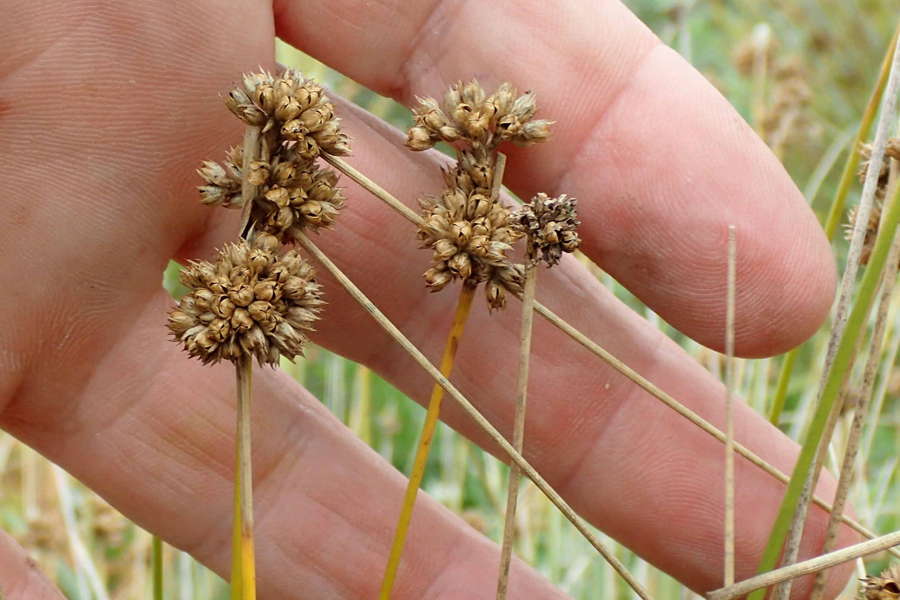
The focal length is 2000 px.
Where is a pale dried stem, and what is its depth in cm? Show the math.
Location: (599, 349)
Edges: (330, 157), (867, 536)
Apparent size = √((867 − 330)² + (536 − 157)²) = 657 px
Physical size ≈ 6.8 cm
Distance from the camera = focal length × physical size / apparent size = 2000 × 6.8 / 657 = 20.7 cm
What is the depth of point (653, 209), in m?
0.238
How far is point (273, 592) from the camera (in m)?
0.261
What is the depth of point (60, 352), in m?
0.253
